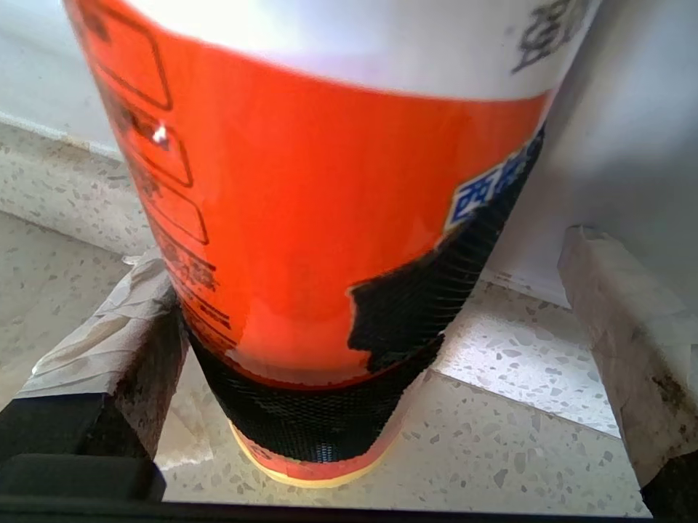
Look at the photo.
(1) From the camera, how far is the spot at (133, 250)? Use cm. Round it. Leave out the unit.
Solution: 19
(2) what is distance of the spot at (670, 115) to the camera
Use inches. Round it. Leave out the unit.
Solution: 4
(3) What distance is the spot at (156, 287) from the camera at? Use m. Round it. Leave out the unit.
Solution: 0.11
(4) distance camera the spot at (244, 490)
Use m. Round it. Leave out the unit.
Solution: 0.15
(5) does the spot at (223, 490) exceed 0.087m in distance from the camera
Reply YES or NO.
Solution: YES
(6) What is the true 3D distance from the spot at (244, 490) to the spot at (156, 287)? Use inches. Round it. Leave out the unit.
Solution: 3
